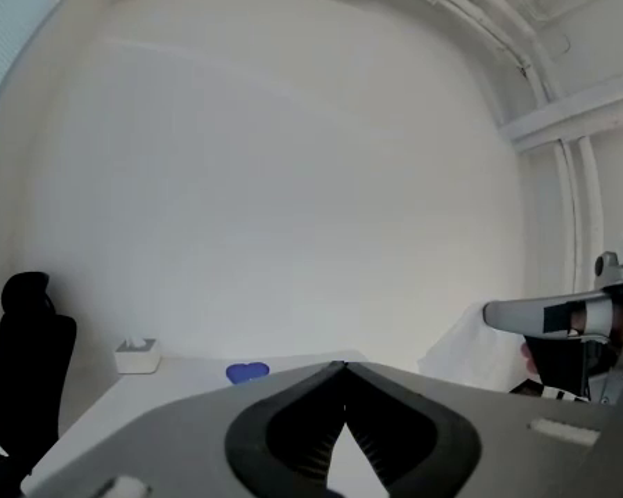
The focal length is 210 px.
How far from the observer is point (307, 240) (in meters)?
0.72

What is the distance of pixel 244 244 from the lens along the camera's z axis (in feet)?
2.24

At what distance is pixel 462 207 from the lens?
89.2cm

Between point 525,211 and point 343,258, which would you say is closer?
point 343,258

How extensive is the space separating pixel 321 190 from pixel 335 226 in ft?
0.46

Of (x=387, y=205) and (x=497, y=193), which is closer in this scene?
(x=387, y=205)

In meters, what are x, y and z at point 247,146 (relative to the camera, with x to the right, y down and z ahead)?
(-0.228, -0.360, 0.697)

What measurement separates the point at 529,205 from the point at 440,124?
3.220 feet

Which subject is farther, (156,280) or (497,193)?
(497,193)

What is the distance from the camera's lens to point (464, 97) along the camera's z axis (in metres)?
0.97

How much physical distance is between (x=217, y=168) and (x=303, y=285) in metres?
0.49

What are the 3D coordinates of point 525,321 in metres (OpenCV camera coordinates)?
(0.161, 0.053, 0.105)

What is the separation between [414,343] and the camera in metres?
0.79

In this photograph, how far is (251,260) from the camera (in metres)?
0.68

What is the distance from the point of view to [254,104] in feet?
2.32

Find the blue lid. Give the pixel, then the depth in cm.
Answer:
(246, 373), 45.7 cm

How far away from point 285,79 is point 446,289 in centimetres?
115.7

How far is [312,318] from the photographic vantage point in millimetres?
713
